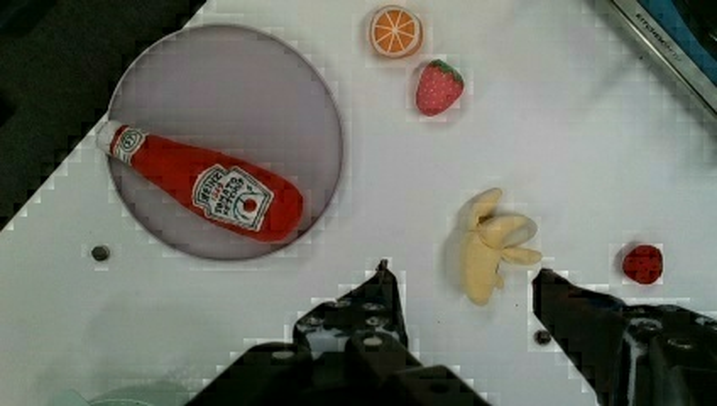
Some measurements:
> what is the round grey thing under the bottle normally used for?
it looks like a plate, which is normally used for serving or holding food.
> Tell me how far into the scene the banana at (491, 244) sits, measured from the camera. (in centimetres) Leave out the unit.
57.8
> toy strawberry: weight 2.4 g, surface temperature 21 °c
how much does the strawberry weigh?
2.4 g
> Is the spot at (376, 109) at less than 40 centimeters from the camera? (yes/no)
no
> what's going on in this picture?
a black robot gripper hangs over a white table with toy fruit scattered on it and a red ketchup bottle lying on a round grey plate.
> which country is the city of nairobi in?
nairobi is in kenya.
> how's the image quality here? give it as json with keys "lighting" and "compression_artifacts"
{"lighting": "bright enough to see the objects clearly", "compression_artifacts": true}
